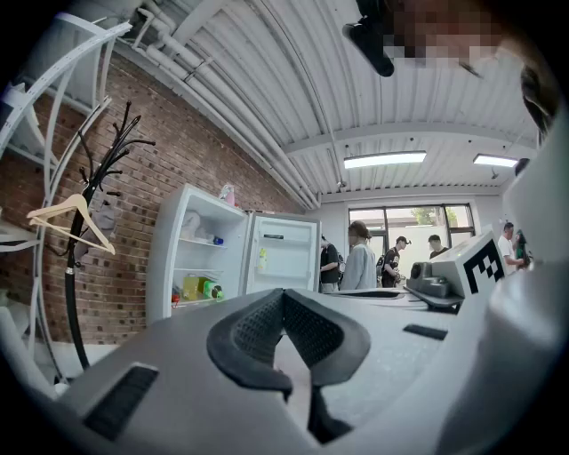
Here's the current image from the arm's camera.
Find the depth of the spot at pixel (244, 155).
In this image, the depth of the spot at pixel (244, 155) is roughly 169 centimetres.

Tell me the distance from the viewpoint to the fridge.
From the viewpoint of this photo, the fridge is 94 centimetres away.

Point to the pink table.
I can't find the pink table in this picture.

